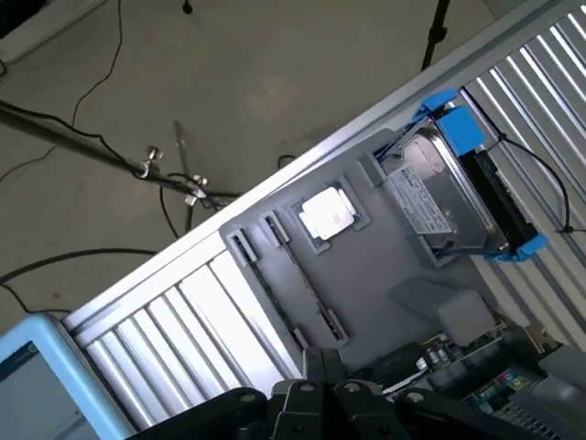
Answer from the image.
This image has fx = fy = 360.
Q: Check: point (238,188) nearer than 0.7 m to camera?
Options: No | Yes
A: No
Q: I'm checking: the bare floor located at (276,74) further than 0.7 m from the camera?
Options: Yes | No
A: Yes
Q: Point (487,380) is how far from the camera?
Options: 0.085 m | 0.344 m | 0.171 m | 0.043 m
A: 0.344 m
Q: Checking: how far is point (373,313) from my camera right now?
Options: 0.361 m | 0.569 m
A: 0.361 m
